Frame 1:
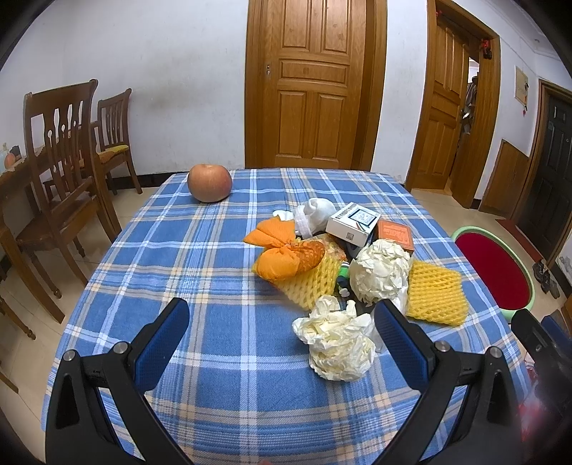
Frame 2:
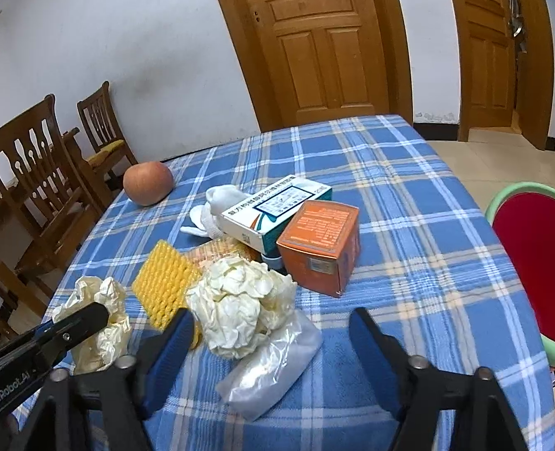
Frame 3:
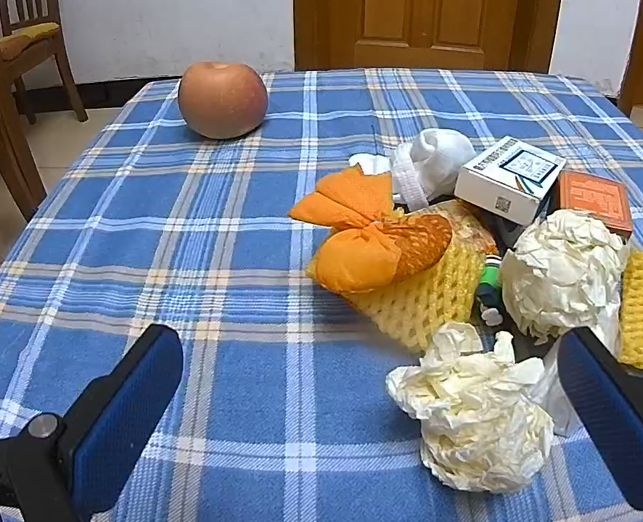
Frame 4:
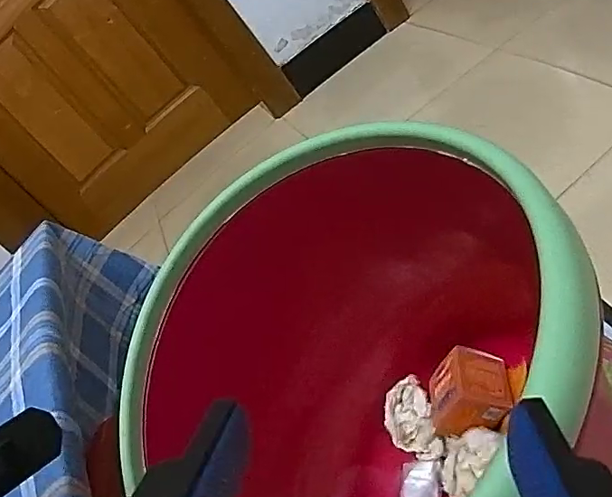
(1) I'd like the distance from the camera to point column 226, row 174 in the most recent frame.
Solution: 1630 mm
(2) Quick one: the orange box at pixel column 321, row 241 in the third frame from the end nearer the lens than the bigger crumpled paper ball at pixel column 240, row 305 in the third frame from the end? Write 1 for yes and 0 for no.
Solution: 0
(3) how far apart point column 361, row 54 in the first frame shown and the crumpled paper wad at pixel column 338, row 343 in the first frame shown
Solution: 1918 mm
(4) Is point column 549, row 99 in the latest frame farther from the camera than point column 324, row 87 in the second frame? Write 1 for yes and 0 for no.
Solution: 0
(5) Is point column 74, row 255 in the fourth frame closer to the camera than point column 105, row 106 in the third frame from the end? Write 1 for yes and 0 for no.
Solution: 1
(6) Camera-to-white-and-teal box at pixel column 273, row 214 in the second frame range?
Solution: 192 mm
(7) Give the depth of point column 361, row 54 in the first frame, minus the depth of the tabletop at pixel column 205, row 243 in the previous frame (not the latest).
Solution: 922 mm
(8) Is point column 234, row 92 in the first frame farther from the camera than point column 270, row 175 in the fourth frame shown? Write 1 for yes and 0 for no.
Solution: 1
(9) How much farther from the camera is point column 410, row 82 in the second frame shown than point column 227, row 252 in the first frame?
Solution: 917 mm
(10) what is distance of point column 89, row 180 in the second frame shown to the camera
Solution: 1048 mm
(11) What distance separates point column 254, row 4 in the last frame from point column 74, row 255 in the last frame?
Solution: 1230 mm
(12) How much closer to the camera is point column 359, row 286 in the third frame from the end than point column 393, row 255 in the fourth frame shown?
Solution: 164 mm
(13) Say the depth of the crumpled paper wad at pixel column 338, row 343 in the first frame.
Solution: 136 mm
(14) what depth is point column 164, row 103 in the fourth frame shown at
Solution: 1747 mm
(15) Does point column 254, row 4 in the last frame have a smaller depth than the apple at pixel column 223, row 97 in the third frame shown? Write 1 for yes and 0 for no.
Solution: 0
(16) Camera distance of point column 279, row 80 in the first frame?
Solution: 1397 mm
